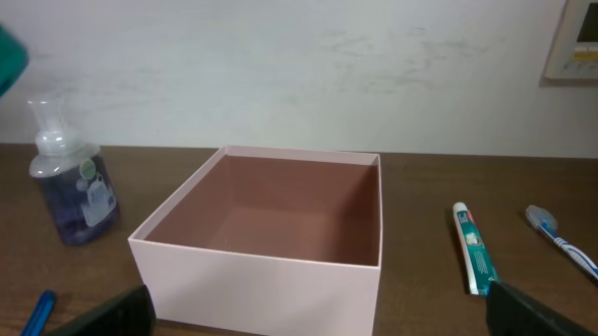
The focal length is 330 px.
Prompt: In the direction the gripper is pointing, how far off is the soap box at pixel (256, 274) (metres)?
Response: Roughly 0.117 metres.

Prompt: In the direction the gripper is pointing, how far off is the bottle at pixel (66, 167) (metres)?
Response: Roughly 0.257 metres.

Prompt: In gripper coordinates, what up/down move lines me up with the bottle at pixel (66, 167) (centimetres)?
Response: 6.2 centimetres down.

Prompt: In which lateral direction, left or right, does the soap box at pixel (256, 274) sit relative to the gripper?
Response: Left.

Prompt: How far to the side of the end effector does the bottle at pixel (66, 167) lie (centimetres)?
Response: 26.9 centimetres left.

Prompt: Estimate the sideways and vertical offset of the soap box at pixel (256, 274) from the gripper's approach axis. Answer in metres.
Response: 0.040 metres left, 0.089 metres down.

